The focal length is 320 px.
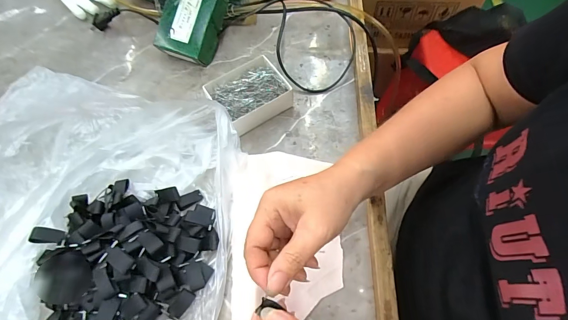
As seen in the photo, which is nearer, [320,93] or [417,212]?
[417,212]

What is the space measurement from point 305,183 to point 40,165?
369 millimetres

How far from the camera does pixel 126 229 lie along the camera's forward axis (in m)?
0.350

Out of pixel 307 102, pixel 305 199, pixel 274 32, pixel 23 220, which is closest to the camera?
pixel 305 199

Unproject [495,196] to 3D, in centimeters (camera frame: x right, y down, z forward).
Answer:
(16.5, 2.8, 25.0)

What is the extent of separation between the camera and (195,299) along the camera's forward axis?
1.142 ft

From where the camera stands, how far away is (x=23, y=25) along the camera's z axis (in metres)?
0.558

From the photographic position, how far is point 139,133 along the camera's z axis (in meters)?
0.419

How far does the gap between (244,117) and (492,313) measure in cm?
32.6

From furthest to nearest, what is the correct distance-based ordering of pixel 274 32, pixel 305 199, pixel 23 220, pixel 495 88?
pixel 274 32
pixel 23 220
pixel 495 88
pixel 305 199

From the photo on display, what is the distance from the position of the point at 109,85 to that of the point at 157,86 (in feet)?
0.234

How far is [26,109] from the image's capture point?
469 mm

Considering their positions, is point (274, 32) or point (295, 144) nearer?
point (295, 144)

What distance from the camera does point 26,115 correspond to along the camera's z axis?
1.493 ft

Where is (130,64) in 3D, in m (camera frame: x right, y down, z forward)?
(-0.246, -0.152, 0.511)

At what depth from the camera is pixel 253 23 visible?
0.534m

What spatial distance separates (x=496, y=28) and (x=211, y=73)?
0.536m

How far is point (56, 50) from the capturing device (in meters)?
0.529

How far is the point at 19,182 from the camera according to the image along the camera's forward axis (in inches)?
15.92

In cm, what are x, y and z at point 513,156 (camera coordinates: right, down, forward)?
(17.5, -0.2, 24.4)

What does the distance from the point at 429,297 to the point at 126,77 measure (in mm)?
507

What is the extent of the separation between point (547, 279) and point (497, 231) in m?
0.043

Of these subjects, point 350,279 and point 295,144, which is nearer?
point 350,279
